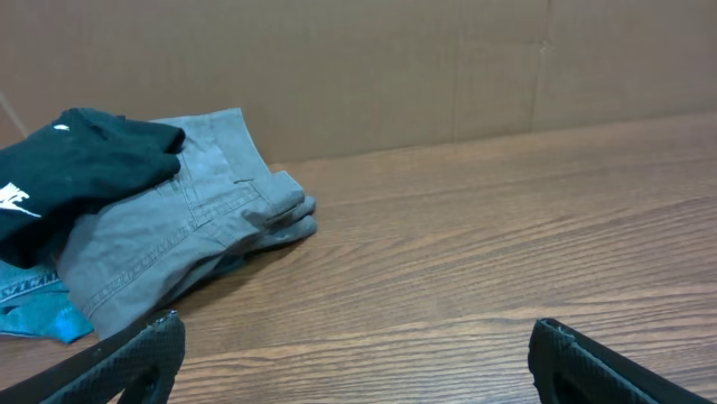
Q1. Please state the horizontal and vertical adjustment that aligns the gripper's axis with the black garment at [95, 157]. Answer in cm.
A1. Left: 23.9 cm, down: 3.5 cm.

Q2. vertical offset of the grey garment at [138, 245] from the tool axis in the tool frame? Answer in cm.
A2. Down: 9.6 cm.

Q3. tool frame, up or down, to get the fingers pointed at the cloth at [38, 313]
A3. Down.

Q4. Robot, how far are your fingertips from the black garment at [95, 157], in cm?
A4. About 34.0 cm.

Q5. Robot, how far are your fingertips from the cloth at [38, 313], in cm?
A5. About 37.0 cm.

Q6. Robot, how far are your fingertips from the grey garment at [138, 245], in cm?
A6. About 28.4 cm.

